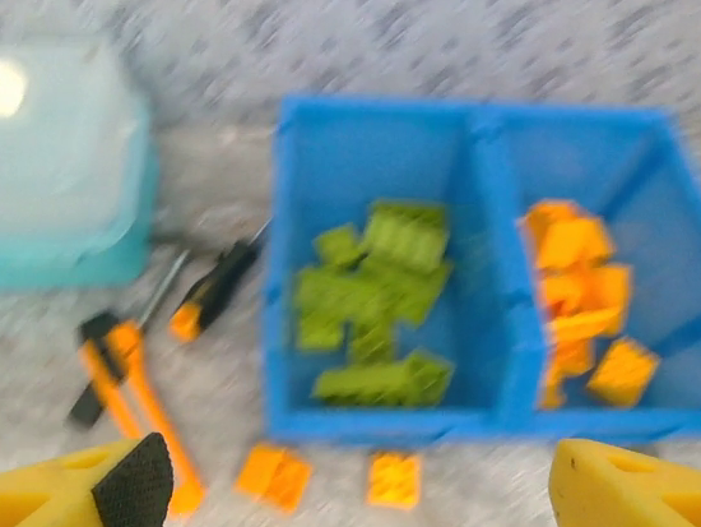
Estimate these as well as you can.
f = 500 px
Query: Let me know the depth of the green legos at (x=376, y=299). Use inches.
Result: 14.7 in
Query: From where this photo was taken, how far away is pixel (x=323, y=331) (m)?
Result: 0.372 m
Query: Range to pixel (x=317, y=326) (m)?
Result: 0.376 m
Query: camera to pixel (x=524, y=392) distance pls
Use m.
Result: 0.294 m
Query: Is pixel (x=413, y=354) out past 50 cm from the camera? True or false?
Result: false
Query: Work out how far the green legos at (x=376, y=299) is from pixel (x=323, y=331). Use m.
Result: 0.046 m
